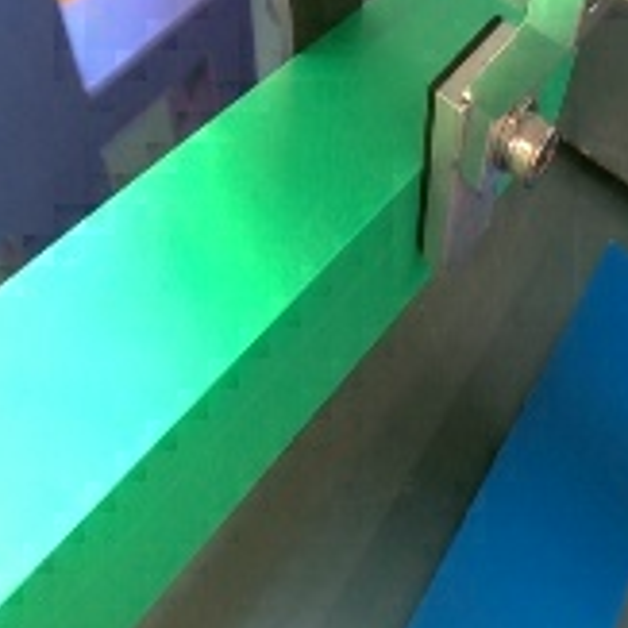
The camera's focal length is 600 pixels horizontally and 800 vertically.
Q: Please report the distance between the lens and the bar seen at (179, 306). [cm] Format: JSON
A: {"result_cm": 10.2}
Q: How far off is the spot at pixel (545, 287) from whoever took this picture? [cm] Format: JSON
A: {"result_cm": 21.6}
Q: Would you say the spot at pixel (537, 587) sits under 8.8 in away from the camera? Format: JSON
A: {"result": true}
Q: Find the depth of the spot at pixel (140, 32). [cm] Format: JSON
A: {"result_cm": 17.2}
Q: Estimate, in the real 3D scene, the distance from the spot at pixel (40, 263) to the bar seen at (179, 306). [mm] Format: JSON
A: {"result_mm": 25}
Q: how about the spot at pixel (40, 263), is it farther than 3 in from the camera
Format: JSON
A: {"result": true}
